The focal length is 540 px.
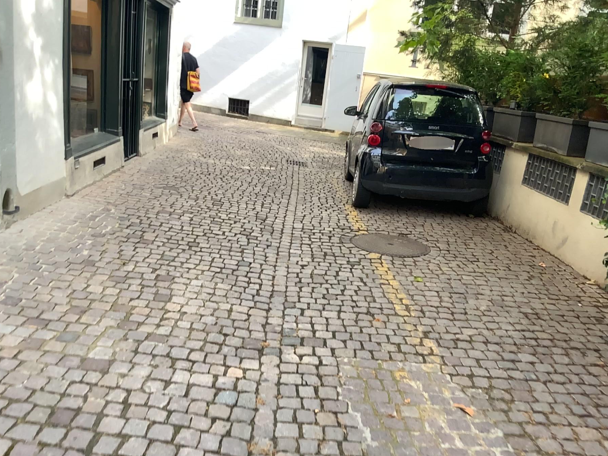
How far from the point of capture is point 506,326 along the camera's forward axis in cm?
346

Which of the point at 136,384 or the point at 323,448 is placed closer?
the point at 323,448

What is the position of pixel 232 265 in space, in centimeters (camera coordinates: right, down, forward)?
(-54, 28, 405)

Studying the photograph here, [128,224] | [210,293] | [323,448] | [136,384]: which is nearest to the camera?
[323,448]

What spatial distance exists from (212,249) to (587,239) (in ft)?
10.6

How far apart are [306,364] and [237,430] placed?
656 mm

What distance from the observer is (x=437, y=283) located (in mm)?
4143

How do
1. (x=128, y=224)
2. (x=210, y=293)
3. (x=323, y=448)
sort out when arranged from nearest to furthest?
1. (x=323, y=448)
2. (x=210, y=293)
3. (x=128, y=224)

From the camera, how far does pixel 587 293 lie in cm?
422

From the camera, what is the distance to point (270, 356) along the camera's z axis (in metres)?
2.81

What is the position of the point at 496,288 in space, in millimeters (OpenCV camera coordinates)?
(1468, 460, 4143)

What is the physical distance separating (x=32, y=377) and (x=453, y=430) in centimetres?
183

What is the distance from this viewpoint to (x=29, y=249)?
3725 millimetres

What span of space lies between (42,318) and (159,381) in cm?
86

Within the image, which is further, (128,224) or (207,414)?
(128,224)

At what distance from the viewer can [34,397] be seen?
2.17 metres

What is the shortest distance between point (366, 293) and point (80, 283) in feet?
6.24

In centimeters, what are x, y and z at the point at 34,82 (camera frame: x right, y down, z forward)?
(-216, -117, 430)

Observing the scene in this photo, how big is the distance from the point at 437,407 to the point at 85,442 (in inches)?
59.8

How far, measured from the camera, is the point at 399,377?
2731mm

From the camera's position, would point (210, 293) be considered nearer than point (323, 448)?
No

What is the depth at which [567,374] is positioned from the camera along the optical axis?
2911mm

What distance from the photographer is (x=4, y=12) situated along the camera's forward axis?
3684 millimetres
